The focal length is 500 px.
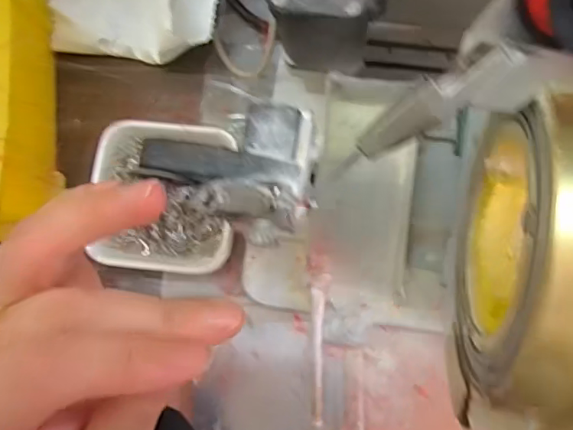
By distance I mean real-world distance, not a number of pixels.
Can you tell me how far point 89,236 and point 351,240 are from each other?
0.510ft

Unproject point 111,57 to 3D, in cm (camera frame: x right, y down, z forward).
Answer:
(-11.2, -10.3, 32.8)

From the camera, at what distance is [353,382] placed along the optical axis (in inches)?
11.15

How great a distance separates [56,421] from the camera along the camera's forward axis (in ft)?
0.562

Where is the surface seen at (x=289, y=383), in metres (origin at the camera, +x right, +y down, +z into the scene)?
(0.003, 0.094, 0.289)

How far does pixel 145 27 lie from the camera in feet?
1.065

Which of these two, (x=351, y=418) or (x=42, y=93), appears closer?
(x=351, y=418)

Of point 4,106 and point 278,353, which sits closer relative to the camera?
point 4,106

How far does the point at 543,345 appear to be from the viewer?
0.379 feet

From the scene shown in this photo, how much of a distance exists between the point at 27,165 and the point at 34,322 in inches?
6.27

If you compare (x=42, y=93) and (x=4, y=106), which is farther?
(x=42, y=93)

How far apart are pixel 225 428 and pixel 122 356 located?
0.543 feet

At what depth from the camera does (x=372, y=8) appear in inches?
8.00

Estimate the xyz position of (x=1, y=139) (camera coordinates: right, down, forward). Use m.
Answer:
(-0.138, -0.038, 0.253)

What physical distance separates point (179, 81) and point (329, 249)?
149mm

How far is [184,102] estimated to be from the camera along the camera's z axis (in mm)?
330

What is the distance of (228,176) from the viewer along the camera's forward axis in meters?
0.175

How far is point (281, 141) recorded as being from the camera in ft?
0.598

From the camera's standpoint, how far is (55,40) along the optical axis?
326 millimetres

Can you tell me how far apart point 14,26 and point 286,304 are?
8.17 inches

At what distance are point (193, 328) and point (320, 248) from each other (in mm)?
132
